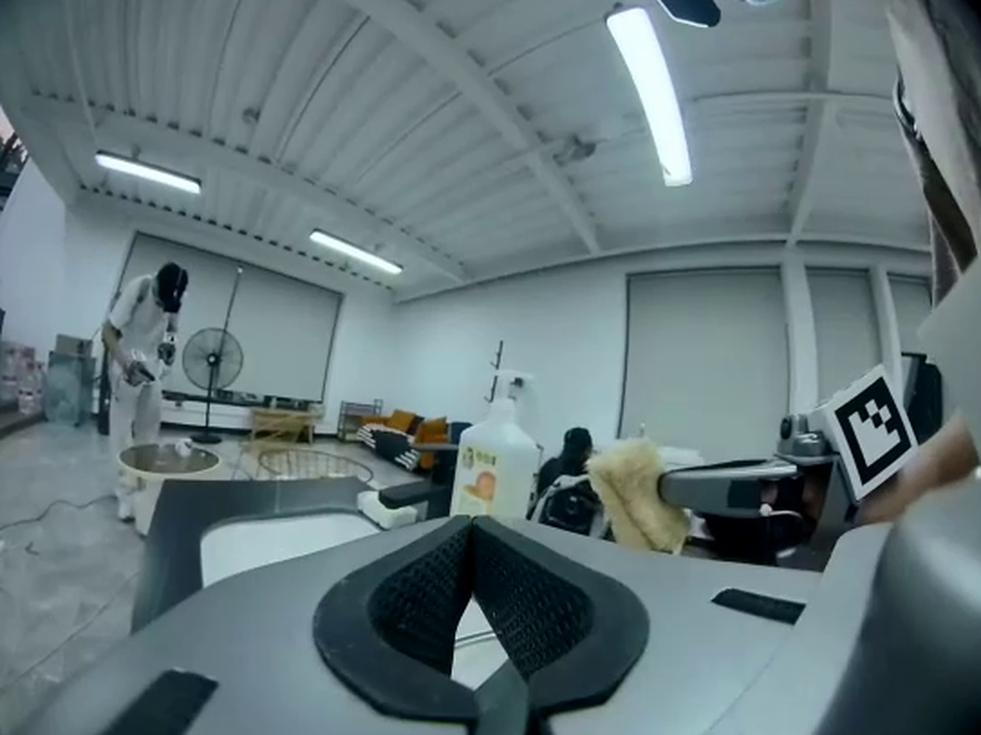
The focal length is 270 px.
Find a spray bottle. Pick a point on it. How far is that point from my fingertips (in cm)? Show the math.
Where the fingertips would meet: pixel (485, 508), depth ≈ 11.0 cm
Spray bottle: pixel (499, 457), depth ≈ 32.6 cm
Ahead = object depth − fingertip depth = 32.6 − 11.0 = 21.6 cm
Right of the fingertips ≈ 3.1 cm
Down from the fingertips ≈ 3.9 cm
Distance = √(ahead² + right² + down²) = √(21.6² + 3.1² + 3.9²) = 22.2 cm
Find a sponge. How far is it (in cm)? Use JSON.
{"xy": [624, 472], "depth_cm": 19.0}
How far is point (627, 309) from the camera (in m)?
2.647
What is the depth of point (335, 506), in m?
0.526
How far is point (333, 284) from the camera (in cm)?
425.0
